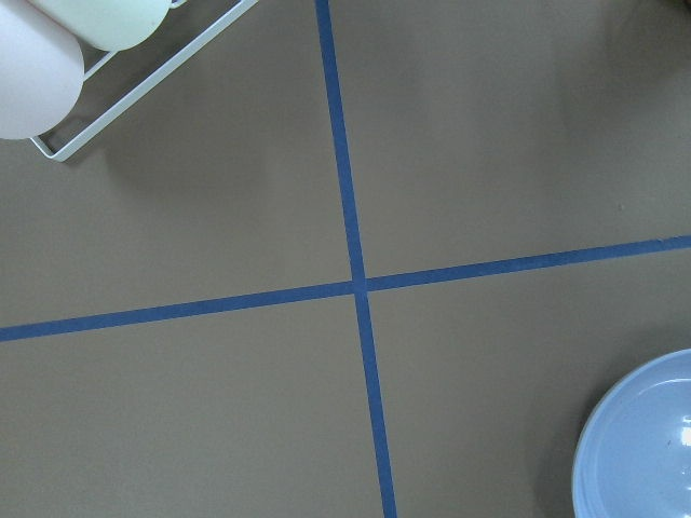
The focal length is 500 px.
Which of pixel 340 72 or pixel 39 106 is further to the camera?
pixel 340 72

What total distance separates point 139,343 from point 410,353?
0.655 feet

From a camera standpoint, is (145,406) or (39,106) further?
(145,406)

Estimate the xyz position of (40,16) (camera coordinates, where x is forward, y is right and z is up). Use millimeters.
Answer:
(267, -164, 132)

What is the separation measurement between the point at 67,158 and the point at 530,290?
1.157 feet

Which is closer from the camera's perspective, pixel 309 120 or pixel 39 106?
pixel 39 106

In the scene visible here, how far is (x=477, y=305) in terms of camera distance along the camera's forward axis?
37.6cm

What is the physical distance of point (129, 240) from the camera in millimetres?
365

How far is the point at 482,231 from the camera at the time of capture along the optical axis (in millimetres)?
374

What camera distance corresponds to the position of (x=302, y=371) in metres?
0.373

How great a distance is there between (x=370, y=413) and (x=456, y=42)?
0.282m

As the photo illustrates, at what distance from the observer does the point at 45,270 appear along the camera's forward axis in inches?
14.30

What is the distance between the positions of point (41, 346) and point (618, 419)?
0.429m

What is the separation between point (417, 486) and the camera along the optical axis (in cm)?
37.9

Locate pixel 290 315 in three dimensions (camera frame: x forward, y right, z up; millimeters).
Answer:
(371, -41, -40)

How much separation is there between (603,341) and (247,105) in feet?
1.046

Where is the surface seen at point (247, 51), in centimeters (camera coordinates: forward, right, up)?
(36.3, -7.1, 15.3)

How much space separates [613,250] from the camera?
379 mm

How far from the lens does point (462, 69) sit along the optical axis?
370 mm

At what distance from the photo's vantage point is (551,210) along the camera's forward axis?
37.6 centimetres

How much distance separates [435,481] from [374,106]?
0.284m
